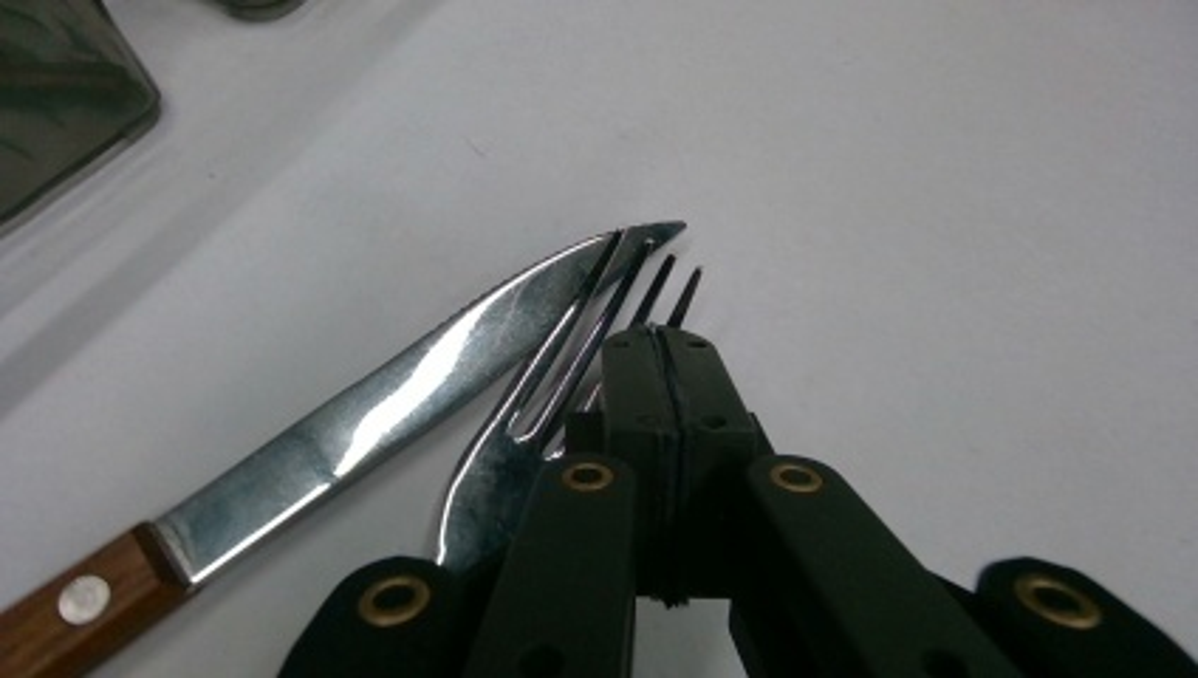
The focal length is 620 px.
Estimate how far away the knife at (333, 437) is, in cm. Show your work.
Real span: about 1.5 cm
Endpoints: (316, 410), (359, 476)
Span in pixels = sqrt((359 - 316)^2 + (476 - 410)^2) = 79 px
Distance = focal length * real span / span in pixels = 620 * 1.5 / 79 = 11.8 cm
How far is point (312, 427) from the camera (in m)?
0.109
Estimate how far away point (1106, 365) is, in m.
0.133
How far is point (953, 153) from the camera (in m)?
0.158
